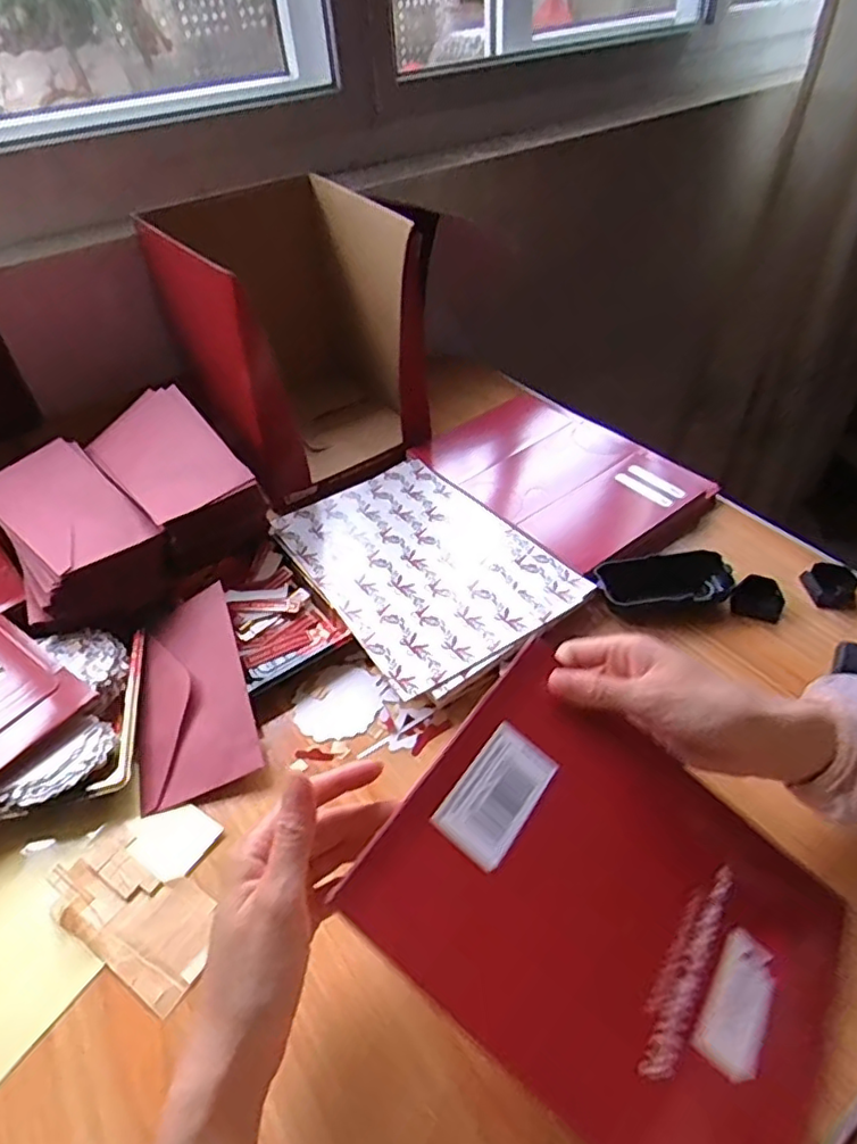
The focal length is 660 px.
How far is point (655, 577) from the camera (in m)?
0.55
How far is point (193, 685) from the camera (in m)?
0.52
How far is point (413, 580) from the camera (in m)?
0.60
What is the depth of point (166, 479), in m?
0.60
